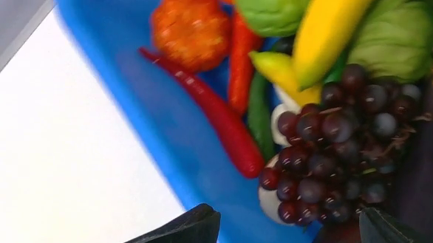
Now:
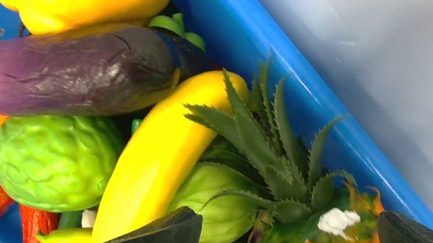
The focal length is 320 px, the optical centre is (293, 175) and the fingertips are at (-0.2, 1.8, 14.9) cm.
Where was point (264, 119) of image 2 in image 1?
out of view
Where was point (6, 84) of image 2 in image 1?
out of view
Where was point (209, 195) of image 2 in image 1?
[398, 13]
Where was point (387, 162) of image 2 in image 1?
out of view
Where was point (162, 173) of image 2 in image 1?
out of view
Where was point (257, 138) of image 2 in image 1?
out of view
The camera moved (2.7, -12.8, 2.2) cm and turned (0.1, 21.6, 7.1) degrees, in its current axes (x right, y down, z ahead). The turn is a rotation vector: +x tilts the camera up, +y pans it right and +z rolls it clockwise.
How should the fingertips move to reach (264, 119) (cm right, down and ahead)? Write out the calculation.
Match in image 1: out of view, so can't triangulate
Depth by eye ≈ 19.5 cm
Right of the camera = (x - centre x) · depth / focal length = (264 - 293) · 19.5 / 320 = -1.8 cm
Down from the camera = (y - centre y) · depth / focal length = (119 - 175) · 19.5 / 320 = -3.4 cm
Offset = (right, down, depth) - fingertips = (-1.8, -3.4, 19.5) - (-0.2, 1.8, 14.9) = (-1.6, -5.2, 4.6) cm
Is that point where the fingertips would close? no
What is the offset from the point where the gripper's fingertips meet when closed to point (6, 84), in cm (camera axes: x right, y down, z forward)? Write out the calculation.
Match in image 1: out of view, so can't triangulate
Depth by eye ≈ 15.5 cm
Right of the camera ≈ -14.1 cm
Down from the camera ≈ -4.5 cm
Offset = (right, down, depth) - fingertips = (-14.1, -4.5, 15.5) - (-0.2, 1.8, 14.9) = (-13.9, -6.3, 0.6) cm
Is that point where the fingertips would close? no
